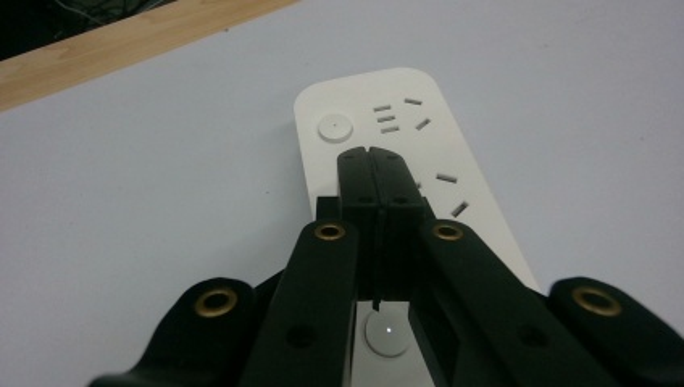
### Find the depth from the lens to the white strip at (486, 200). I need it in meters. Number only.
0.128

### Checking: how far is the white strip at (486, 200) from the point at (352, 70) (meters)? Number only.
0.125

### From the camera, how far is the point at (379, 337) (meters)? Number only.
0.104

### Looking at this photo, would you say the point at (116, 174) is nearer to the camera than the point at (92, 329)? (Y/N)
N

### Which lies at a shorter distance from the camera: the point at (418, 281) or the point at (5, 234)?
point at (418, 281)

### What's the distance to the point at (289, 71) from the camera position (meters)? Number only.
0.215

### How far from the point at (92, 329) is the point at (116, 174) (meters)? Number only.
0.078

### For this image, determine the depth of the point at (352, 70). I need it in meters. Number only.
0.214

